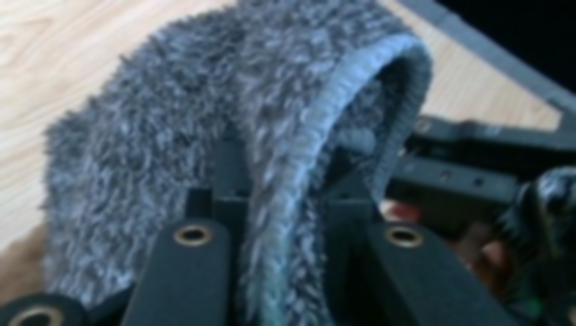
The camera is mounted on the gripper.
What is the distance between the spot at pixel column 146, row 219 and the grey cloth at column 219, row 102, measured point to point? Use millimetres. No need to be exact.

36 millimetres.

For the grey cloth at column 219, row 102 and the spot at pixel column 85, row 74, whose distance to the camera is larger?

The spot at pixel column 85, row 74.

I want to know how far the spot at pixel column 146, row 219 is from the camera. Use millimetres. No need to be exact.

114 millimetres.

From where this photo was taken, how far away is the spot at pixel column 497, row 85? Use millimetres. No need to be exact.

364 millimetres.

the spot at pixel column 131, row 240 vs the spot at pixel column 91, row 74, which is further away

The spot at pixel column 91, row 74.

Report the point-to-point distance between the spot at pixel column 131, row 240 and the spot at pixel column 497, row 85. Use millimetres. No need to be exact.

329 millimetres.

